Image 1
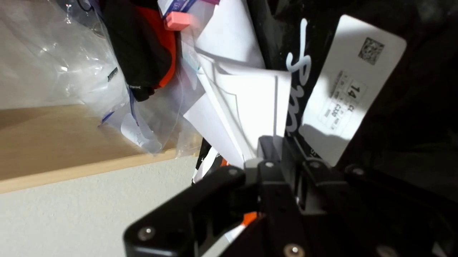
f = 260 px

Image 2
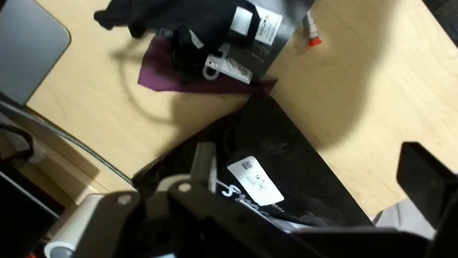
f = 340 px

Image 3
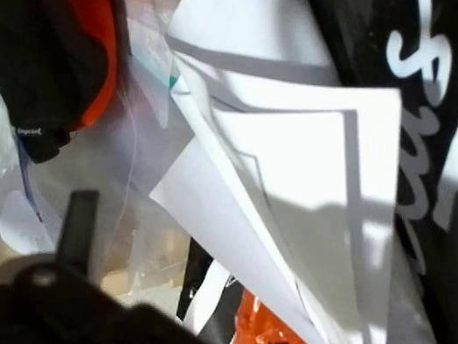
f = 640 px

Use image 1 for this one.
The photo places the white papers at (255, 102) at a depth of 17.7 cm.
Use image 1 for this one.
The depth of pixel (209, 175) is 11.8 cm.
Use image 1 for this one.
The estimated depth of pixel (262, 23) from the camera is 24.1 cm.
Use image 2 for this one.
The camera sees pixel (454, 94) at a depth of 43.3 cm.
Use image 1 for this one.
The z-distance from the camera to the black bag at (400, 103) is 15.0 cm.
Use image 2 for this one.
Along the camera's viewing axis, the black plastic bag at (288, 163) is 48.3 cm out.
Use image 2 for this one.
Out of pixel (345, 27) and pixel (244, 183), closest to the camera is pixel (345, 27).
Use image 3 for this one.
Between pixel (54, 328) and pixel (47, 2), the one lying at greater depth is pixel (47, 2).
